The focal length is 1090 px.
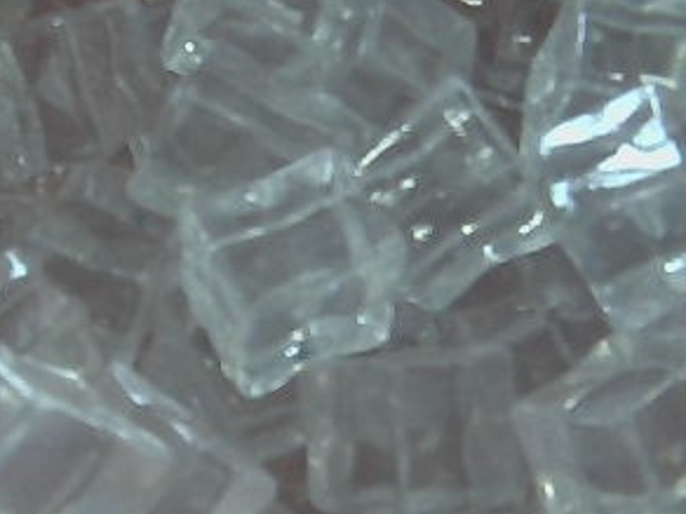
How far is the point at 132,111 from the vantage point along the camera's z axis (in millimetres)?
172

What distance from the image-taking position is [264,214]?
0.162 metres

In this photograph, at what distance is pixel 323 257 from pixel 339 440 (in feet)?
0.088

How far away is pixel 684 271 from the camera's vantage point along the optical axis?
0.539 feet

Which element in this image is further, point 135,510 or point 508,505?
point 508,505

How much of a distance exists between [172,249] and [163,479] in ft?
0.156

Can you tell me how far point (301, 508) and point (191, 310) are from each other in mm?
33

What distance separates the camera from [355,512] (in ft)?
0.492

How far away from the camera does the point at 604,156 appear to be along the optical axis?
0.566ft

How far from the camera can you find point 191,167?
16.8cm

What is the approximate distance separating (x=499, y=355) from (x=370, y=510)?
30 millimetres

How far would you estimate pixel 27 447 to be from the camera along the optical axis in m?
0.120

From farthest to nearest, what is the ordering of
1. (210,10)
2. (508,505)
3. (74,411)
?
1. (210,10)
2. (508,505)
3. (74,411)

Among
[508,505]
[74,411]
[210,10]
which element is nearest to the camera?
[74,411]

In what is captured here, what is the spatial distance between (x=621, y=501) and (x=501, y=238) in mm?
44

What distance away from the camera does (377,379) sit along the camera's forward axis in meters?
0.156

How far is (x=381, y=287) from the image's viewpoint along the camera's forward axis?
0.529ft

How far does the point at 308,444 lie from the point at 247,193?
0.039 metres

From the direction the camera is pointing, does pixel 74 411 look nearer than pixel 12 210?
Yes

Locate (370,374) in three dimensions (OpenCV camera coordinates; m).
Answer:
(0.004, 0.017, 0.157)

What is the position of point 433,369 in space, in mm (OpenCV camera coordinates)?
(13, 16, 158)

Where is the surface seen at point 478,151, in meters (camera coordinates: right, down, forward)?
(0.020, -0.016, 0.174)
